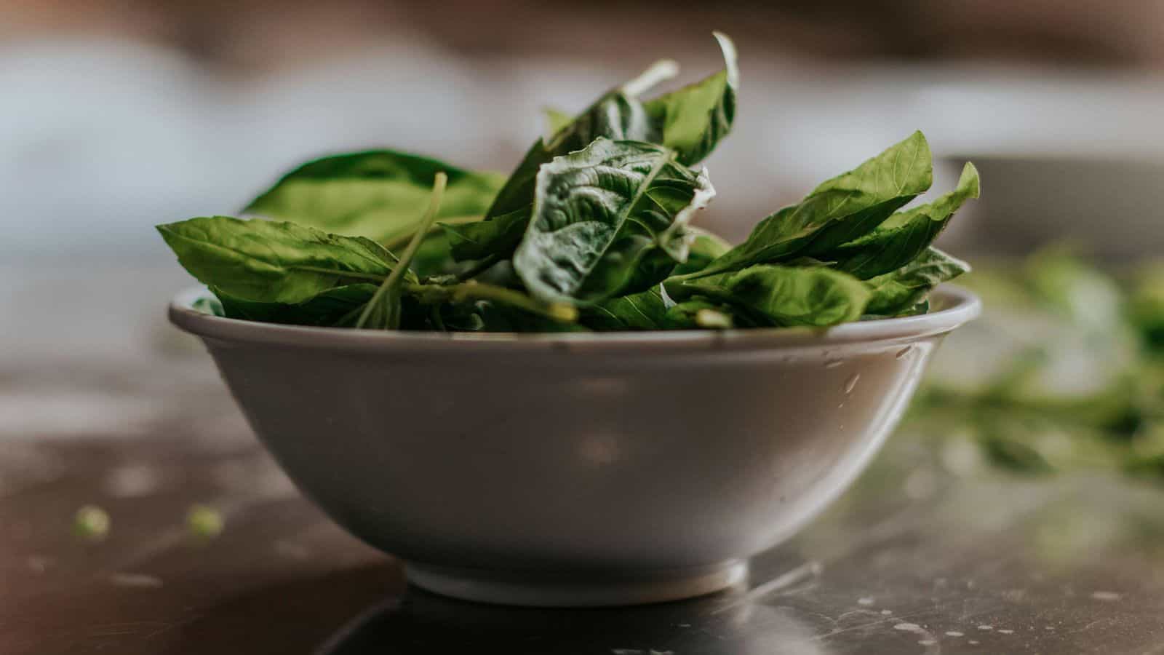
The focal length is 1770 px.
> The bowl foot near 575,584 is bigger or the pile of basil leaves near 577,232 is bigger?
the pile of basil leaves
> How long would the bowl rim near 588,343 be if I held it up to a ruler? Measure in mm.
about 147 mm
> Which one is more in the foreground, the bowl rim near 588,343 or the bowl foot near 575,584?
the bowl rim
